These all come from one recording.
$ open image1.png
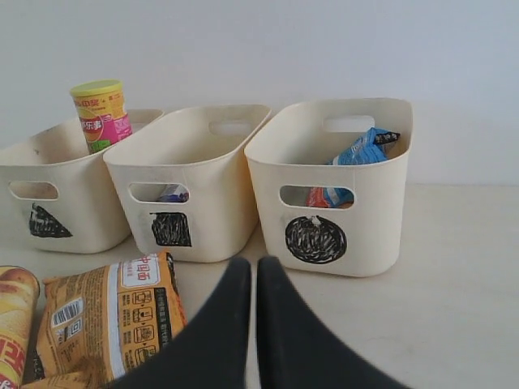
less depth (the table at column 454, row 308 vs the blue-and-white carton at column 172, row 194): The table.
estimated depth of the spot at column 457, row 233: 50 centimetres.
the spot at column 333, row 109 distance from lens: 61 centimetres.
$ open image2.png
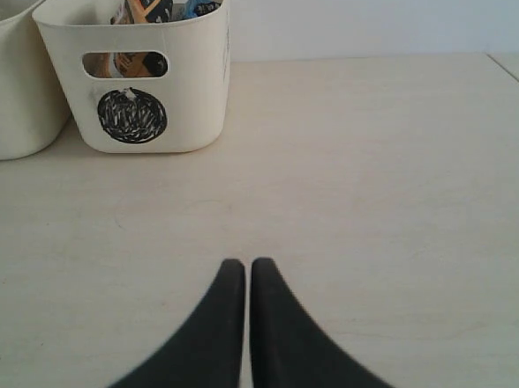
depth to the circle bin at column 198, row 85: 42 centimetres.
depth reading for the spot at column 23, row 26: 40 centimetres.
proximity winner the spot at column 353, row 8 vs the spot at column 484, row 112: The spot at column 484, row 112.
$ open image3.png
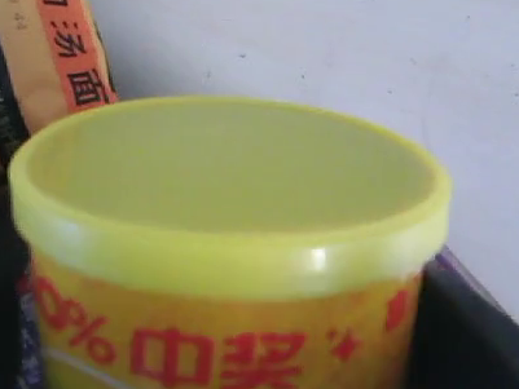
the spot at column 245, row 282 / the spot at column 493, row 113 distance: 14 centimetres.
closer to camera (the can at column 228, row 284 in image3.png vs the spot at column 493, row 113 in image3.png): The can at column 228, row 284 in image3.png.
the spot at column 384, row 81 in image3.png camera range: 19 centimetres.
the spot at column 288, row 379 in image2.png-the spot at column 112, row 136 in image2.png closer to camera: The spot at column 288, row 379 in image2.png.
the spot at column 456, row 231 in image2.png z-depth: 37 centimetres.
